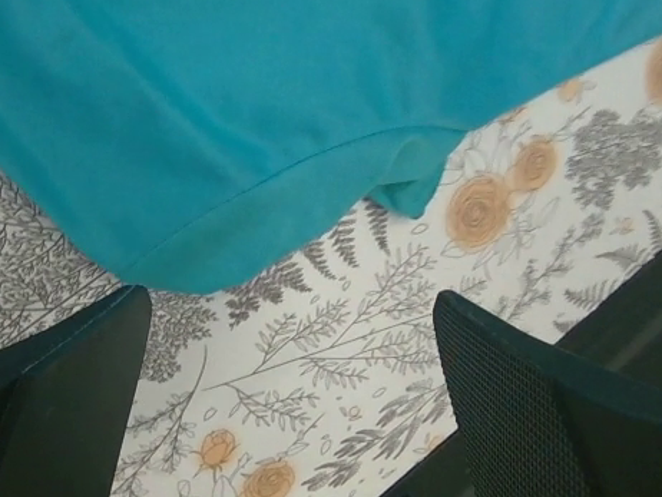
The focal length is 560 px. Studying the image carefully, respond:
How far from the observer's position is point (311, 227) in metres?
0.219

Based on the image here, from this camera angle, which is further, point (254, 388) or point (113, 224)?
point (254, 388)

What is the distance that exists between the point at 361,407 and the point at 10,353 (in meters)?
0.225

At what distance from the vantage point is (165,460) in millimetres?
254

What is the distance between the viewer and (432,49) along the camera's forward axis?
220 millimetres

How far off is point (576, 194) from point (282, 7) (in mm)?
205

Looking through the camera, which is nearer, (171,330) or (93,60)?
(93,60)

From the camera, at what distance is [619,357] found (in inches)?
15.29

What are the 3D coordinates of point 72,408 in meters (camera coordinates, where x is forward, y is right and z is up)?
(0.098, -0.047, -0.029)

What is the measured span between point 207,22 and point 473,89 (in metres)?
0.122

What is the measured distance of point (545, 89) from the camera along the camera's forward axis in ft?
0.923

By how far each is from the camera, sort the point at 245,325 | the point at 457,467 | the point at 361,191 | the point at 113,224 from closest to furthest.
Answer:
the point at 113,224 → the point at 361,191 → the point at 245,325 → the point at 457,467

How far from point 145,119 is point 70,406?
115mm

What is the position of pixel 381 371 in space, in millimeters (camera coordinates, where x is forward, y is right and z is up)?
(296, 26, -64)

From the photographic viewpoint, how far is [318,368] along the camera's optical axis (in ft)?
0.909

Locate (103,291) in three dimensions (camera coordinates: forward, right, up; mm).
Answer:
(217, -90, -17)

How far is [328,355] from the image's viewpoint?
0.910 feet

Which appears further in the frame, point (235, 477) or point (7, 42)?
point (235, 477)

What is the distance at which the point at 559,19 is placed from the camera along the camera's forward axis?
26.9 centimetres

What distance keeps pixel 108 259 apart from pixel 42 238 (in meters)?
0.026

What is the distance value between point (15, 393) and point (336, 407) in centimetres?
22.4

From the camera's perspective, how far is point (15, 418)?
3.08 inches

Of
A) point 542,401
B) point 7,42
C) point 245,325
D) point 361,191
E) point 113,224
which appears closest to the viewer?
point 542,401
